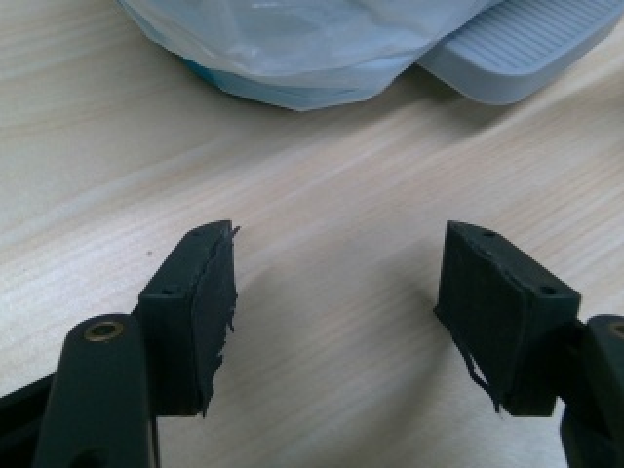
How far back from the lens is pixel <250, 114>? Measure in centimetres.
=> 14.1
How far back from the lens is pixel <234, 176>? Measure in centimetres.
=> 12.9
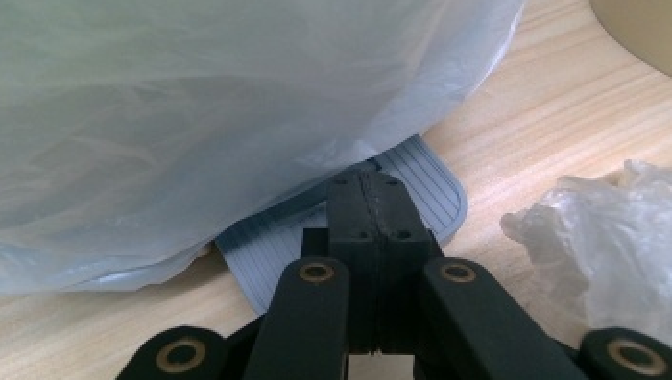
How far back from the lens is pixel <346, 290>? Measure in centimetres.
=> 6.0
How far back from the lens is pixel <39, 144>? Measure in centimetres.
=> 6.1
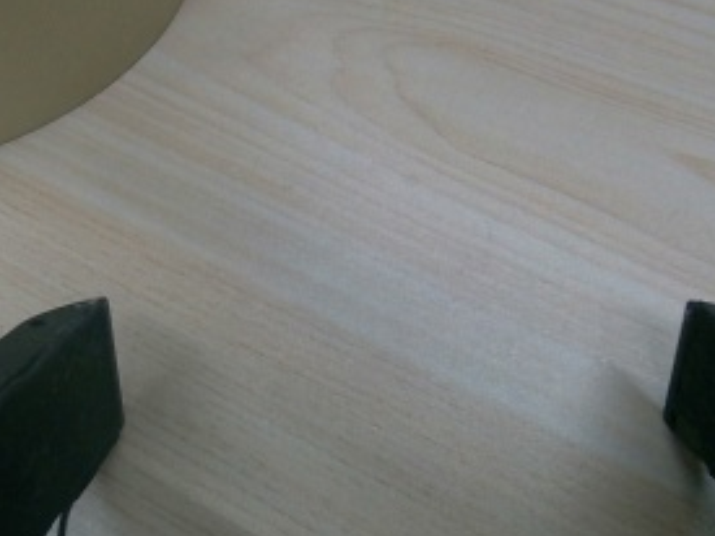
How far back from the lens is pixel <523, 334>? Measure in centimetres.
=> 10.6
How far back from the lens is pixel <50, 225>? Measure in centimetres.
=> 11.4
